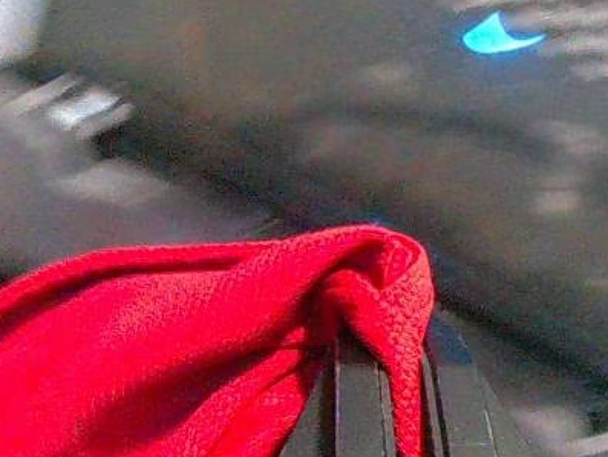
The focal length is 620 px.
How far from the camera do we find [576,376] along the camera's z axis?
0.876ft

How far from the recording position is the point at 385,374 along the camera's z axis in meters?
0.082

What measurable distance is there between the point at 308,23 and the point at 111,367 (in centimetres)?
23.9

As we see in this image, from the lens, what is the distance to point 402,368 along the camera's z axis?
82 millimetres

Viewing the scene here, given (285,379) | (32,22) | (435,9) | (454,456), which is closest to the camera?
(454,456)

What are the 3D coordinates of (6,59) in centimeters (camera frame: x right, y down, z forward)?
(-17.0, -9.7, 36.2)

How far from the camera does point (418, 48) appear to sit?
0.287 metres

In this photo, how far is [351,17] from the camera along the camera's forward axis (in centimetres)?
29.5

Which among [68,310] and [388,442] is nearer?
[388,442]

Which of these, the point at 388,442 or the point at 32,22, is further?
the point at 32,22

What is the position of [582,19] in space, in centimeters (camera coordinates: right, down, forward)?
(11.7, -8.8, 25.9)

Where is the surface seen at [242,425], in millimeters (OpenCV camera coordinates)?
(-9, 30, 94)

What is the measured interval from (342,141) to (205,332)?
0.226 metres

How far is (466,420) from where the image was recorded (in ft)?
0.249

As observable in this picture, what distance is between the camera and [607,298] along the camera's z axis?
0.277 metres

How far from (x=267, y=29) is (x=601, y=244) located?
0.189 metres

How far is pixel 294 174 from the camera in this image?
323 millimetres

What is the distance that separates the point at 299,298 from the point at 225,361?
16 mm

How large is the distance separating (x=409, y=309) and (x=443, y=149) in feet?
0.707

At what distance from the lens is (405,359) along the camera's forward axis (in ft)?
0.272

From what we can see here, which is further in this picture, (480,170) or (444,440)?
(480,170)

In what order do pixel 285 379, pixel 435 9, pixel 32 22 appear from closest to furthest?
pixel 285 379, pixel 435 9, pixel 32 22

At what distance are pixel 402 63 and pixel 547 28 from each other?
0.065m
